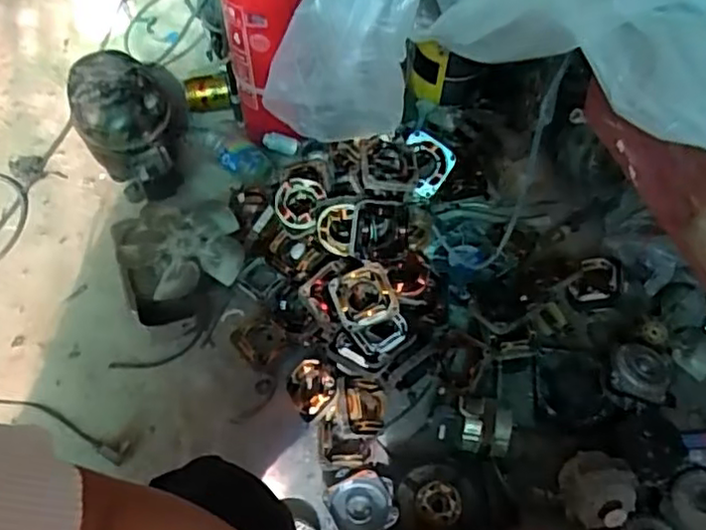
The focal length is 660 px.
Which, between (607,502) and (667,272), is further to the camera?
(667,272)

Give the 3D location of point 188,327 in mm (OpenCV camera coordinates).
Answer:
(-245, 94, 980)

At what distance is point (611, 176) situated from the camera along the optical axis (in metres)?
1.102

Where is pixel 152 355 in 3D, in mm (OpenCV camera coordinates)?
(-298, 135, 977)

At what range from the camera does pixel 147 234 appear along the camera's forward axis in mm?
1018

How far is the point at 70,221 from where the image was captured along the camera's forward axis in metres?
1.079

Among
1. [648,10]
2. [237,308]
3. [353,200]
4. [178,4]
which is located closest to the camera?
[648,10]

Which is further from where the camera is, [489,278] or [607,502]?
[489,278]

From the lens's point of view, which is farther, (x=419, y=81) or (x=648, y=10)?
(x=419, y=81)

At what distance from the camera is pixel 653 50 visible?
0.373 metres

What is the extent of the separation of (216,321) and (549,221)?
1.909 feet

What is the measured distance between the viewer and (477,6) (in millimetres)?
483

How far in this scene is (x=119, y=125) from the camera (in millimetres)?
1028

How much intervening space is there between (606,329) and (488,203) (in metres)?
0.289

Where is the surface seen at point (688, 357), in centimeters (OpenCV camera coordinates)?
(51.5, 14.2, 99.2)

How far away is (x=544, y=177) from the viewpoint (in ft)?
3.678

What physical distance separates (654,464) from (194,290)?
677 millimetres

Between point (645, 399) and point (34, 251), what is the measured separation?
94.7cm

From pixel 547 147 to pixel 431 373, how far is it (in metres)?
0.459

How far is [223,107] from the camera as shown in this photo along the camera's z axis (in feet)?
3.949

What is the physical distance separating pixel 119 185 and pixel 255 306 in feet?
1.096

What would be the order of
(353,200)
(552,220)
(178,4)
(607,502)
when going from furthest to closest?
(178,4), (552,220), (353,200), (607,502)

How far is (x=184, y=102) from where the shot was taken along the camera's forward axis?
3.871 ft
